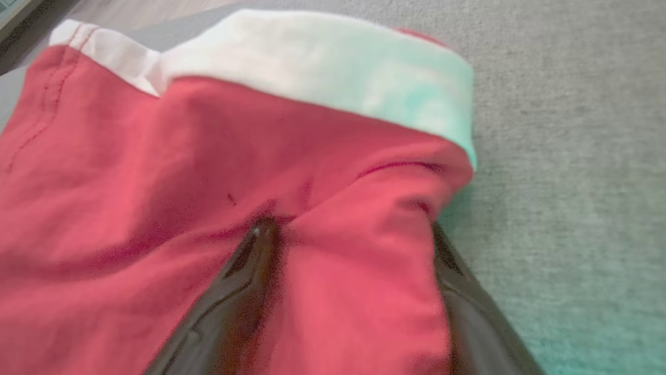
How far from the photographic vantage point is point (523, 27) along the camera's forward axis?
12.7 cm

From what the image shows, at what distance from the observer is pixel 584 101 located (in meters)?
0.100

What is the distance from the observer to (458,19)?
144 mm

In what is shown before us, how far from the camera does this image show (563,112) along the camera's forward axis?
0.329ft

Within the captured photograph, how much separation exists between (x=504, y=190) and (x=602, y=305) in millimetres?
33

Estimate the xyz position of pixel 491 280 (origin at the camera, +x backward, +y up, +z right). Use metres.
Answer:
(-0.081, -0.021, 0.036)

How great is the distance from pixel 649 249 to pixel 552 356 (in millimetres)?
32

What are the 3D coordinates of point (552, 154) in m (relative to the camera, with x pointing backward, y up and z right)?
(-0.094, 0.009, 0.058)

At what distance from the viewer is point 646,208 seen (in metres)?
0.079

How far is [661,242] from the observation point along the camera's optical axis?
0.242 feet

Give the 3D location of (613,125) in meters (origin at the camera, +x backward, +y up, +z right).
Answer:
(-0.093, 0.016, 0.073)

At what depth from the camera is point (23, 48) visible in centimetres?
170.7

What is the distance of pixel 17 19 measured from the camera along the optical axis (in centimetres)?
165.1

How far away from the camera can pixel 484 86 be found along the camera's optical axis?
0.116m

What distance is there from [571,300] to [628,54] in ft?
0.262

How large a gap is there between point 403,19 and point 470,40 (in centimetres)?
3.7
